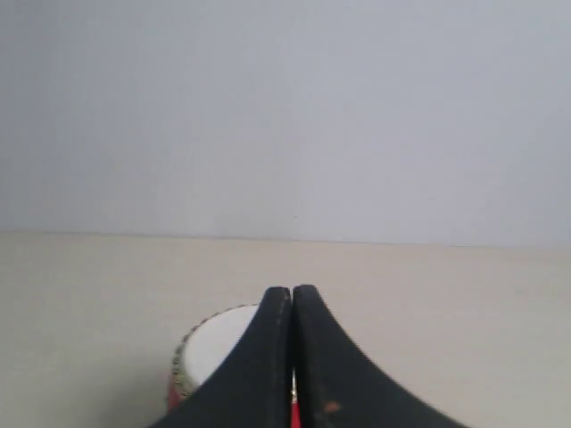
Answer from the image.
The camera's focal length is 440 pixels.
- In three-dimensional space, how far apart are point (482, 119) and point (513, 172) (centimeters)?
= 9.2
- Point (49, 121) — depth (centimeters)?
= 66.7
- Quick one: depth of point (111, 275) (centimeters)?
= 63.9
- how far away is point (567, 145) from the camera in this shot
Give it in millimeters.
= 571
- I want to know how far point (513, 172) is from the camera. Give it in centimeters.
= 59.9
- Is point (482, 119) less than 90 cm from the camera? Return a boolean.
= true
